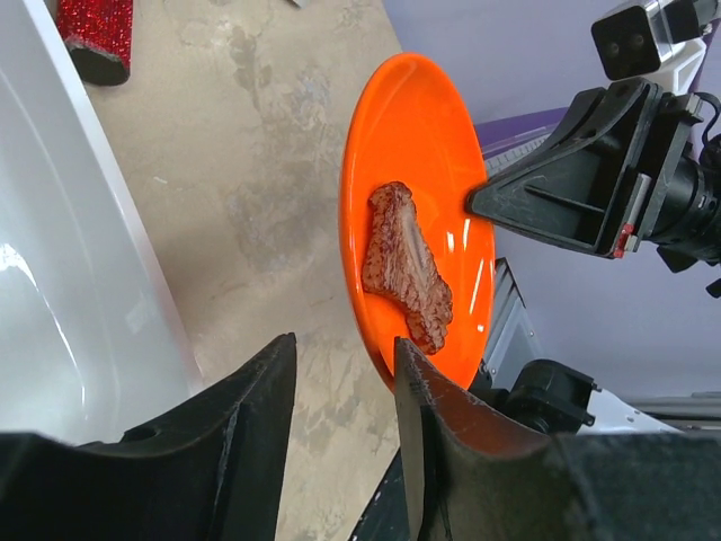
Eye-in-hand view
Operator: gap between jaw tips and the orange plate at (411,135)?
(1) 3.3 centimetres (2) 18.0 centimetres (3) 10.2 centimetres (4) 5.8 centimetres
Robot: (3) 10.2 centimetres
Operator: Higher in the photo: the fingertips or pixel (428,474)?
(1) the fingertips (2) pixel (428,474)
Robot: (1) the fingertips
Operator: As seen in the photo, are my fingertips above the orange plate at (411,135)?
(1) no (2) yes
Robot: (1) no
